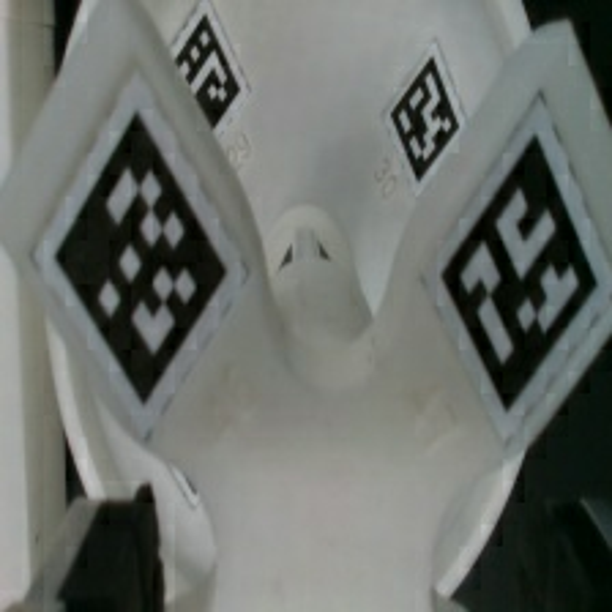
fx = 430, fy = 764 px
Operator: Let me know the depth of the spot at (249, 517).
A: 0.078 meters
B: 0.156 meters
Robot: A
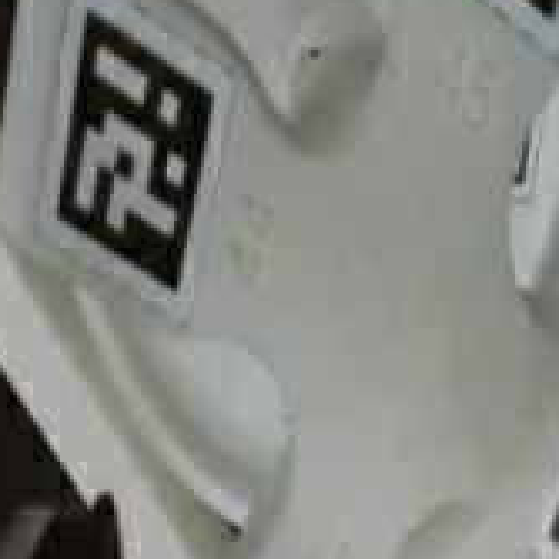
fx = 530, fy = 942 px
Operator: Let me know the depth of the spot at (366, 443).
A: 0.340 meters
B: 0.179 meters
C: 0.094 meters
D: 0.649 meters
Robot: C
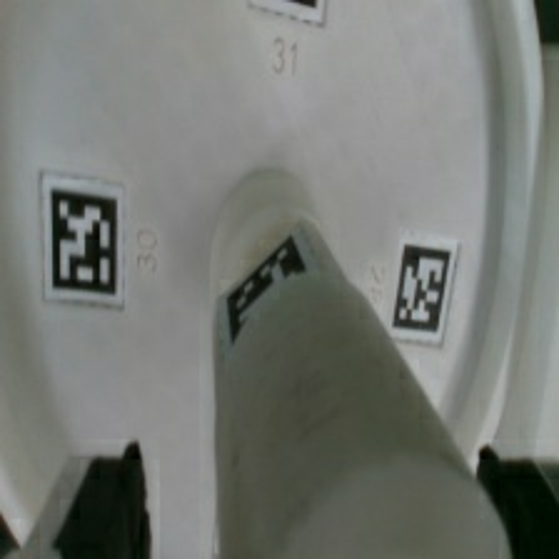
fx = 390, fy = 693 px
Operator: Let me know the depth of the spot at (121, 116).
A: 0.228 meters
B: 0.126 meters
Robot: B
